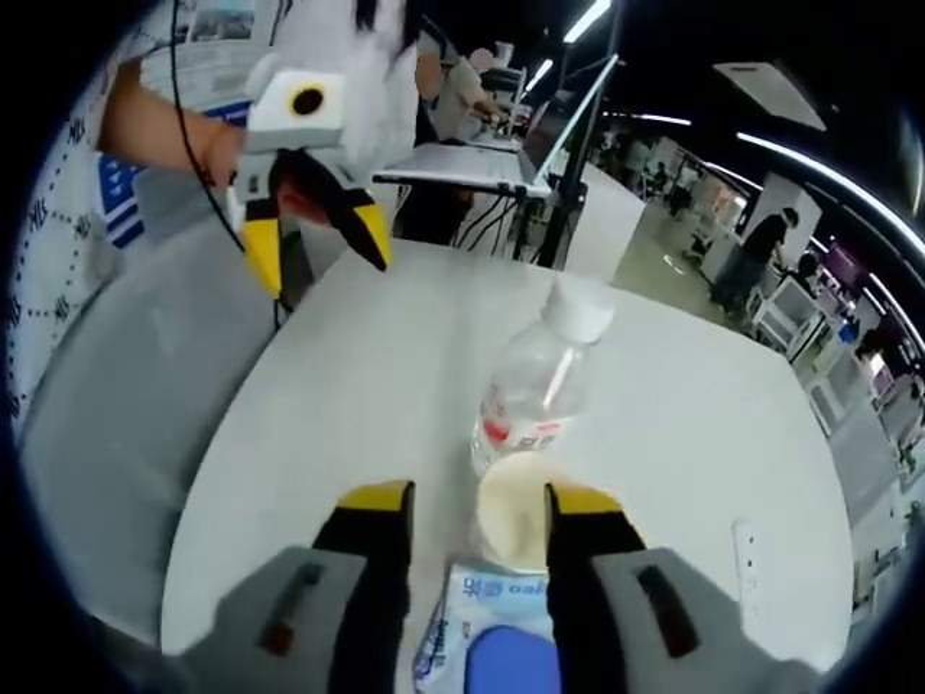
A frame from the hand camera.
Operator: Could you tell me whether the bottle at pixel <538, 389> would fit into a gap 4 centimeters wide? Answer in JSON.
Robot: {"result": false}
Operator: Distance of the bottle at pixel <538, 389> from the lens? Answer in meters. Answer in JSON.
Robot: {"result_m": 0.154}
